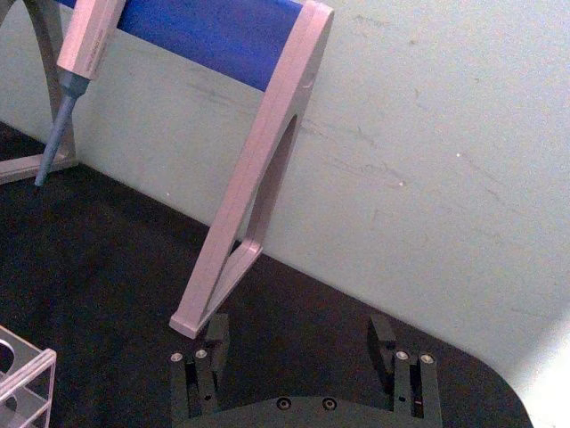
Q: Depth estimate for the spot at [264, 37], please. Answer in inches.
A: 10.2 inches
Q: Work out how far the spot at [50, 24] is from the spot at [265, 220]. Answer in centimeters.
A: 30.1 centimeters
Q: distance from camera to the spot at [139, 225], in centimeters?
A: 41.0 centimeters
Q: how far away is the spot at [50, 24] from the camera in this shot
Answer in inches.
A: 14.0 inches
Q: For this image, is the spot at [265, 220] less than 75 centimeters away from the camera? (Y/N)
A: Y
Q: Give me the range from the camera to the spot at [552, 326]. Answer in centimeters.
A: 38.5 centimeters
